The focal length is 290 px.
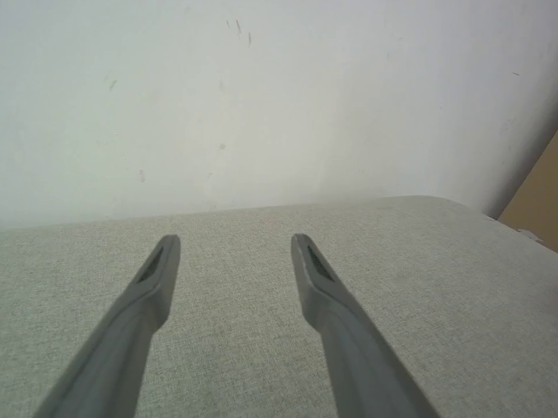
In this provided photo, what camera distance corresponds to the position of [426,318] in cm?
24.3

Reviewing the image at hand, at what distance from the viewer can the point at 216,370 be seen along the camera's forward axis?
6.75 inches

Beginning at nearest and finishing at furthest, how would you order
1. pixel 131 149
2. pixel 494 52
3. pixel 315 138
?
1. pixel 131 149
2. pixel 315 138
3. pixel 494 52

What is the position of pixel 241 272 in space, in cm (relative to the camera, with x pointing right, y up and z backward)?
(-3.3, -5.7, -25.5)

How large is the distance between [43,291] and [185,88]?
302 millimetres

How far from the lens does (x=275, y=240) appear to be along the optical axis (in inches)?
12.36

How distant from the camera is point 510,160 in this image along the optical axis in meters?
0.92

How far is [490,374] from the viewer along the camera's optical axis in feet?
0.68

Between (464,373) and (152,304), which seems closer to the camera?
(152,304)

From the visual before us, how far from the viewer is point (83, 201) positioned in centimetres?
39.8

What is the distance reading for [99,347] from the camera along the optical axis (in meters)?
0.06

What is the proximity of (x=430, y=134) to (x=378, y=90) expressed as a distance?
0.22 metres

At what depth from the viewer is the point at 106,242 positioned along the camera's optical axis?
270mm

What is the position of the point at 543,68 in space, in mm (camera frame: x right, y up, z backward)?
(671, 358, -749)

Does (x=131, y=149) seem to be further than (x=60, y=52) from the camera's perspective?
Yes

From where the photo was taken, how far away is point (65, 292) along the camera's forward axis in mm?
204

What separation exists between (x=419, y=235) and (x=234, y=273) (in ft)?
0.82

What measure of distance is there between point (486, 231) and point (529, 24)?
21.72 inches

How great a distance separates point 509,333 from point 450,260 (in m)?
0.10

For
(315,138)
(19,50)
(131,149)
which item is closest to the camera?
(19,50)

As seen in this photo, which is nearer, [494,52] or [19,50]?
[19,50]

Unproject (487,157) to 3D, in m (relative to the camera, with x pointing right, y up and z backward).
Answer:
(0.587, 0.147, -0.852)

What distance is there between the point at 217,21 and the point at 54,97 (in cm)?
22.9
